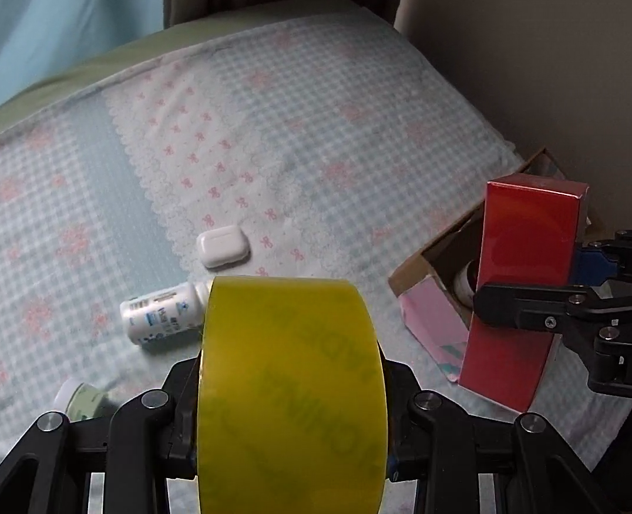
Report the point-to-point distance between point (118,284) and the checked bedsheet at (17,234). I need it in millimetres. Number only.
179

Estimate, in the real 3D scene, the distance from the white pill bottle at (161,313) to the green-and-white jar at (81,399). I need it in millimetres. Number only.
124

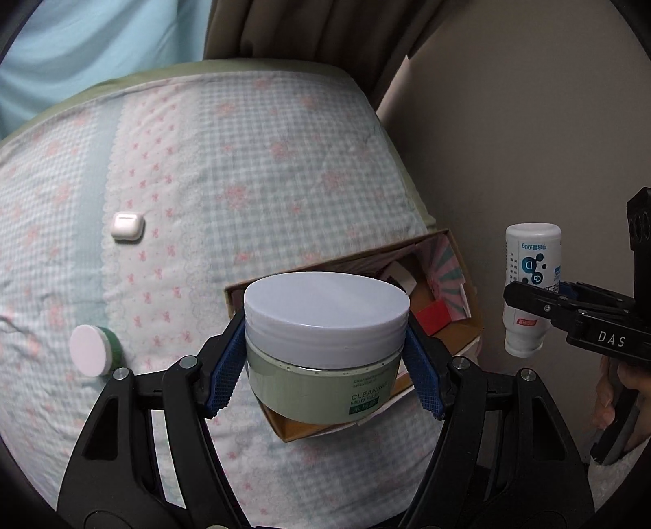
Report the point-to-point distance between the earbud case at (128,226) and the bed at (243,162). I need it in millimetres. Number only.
216

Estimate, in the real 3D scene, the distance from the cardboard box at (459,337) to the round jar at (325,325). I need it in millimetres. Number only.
326

